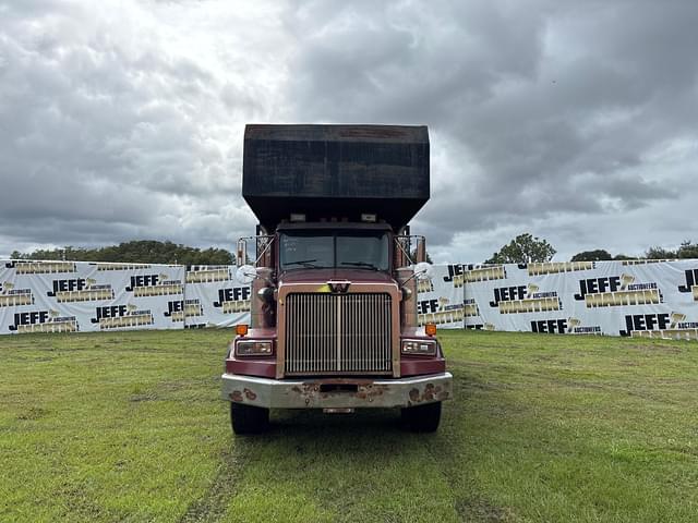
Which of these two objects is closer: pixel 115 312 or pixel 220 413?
pixel 220 413

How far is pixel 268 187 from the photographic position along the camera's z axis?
5762 millimetres

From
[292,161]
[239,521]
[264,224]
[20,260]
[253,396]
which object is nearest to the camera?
[239,521]

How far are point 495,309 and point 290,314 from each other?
621 inches

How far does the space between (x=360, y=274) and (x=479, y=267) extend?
1475 centimetres

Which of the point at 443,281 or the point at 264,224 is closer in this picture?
the point at 264,224

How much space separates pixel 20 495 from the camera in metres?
3.91

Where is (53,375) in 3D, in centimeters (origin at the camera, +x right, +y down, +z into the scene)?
(-576, 223, 937)

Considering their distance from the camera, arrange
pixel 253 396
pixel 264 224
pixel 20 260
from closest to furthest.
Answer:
pixel 253 396 < pixel 264 224 < pixel 20 260

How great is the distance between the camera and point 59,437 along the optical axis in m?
5.42

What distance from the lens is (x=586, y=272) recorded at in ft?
57.9

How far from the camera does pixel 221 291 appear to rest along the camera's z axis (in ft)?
69.1

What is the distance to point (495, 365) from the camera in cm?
1062

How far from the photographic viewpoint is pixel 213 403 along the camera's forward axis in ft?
23.0

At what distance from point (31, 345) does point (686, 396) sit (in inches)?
659

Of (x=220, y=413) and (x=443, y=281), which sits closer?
(x=220, y=413)

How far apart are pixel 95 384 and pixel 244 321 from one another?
12172 mm

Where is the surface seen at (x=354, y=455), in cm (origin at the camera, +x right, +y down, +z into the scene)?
(6, 198, 488)

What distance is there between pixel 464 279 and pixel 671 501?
16123 mm

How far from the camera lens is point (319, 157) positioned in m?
5.82

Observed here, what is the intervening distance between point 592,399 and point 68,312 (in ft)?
63.7

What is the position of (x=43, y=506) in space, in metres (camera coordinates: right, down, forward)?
(-2.38, 1.90, 3.73)

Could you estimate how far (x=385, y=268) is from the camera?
20.3ft
